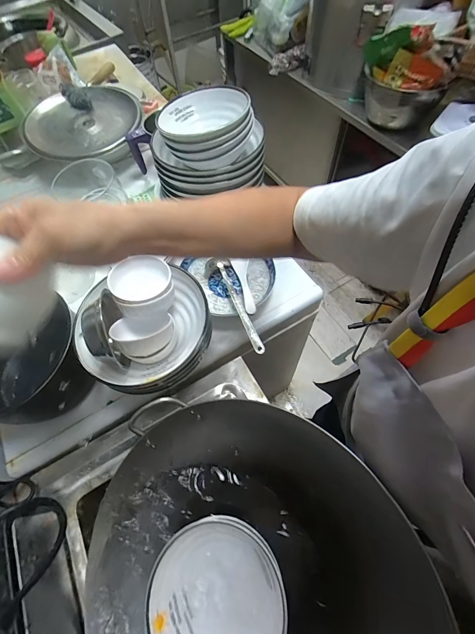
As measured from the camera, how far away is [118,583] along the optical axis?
439mm

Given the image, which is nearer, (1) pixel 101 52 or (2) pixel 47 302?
(2) pixel 47 302

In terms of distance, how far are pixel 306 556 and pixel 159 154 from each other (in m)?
0.76

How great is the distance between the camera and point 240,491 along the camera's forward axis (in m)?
0.49

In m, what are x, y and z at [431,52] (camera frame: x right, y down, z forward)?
(0.508, -0.692, 0.747)

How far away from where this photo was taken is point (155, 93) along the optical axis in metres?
1.09

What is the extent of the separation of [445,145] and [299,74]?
134.9 centimetres

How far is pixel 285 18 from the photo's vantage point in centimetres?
111.3

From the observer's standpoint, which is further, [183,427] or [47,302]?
[183,427]

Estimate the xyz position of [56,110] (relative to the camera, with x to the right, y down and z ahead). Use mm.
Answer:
(-557, -636, 881)

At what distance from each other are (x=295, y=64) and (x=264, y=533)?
1.60 metres

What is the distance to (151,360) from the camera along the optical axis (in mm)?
500

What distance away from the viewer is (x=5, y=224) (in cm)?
21.6

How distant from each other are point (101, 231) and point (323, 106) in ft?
4.35

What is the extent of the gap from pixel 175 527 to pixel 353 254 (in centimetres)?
49.7

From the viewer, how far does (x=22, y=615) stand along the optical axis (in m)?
0.35

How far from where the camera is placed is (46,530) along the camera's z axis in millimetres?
447

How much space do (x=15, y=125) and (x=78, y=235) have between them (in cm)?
106.6

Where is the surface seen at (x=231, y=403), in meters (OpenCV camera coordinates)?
(-0.008, 0.127, 0.417)

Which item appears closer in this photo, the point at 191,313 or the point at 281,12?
the point at 191,313

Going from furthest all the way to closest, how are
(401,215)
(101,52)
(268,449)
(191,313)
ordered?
1. (101,52)
2. (191,313)
3. (268,449)
4. (401,215)

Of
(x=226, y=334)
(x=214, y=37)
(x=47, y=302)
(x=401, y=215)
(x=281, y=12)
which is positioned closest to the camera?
(x=401, y=215)

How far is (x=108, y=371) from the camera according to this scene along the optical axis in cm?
46.9
